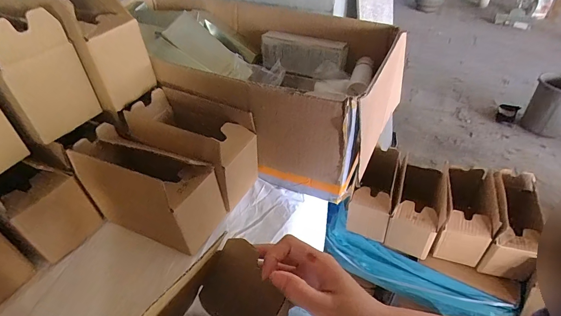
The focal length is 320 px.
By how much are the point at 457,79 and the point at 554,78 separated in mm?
694

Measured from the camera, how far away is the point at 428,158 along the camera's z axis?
1.619 metres

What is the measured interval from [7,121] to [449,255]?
0.845 meters

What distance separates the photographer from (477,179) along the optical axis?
30.24 inches

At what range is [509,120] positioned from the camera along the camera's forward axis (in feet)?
6.444

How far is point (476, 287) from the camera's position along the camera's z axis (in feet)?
2.310

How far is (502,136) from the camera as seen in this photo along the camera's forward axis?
1.845m

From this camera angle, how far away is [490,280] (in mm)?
708

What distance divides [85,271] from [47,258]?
0.056m

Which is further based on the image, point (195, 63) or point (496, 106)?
point (496, 106)

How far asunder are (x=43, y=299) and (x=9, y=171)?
0.182 m

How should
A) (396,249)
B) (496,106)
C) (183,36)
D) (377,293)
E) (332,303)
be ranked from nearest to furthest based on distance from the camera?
(332,303)
(183,36)
(396,249)
(377,293)
(496,106)

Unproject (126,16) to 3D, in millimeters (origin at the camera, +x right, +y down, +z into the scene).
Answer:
(-228, -209, 469)

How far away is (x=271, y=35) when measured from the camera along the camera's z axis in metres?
0.747

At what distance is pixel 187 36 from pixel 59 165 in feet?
1.149

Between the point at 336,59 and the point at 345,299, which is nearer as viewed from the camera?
the point at 345,299

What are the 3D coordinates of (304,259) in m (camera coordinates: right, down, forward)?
(0.022, 0.093, 0.289)

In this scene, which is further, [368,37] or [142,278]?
[368,37]

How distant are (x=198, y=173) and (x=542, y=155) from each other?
1991 millimetres

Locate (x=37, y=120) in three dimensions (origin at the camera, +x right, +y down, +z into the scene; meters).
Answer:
(-0.319, -0.049, 0.416)

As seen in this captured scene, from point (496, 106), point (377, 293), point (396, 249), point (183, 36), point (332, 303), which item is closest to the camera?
point (332, 303)

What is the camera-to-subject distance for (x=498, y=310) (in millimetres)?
680

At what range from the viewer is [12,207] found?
42.6 cm
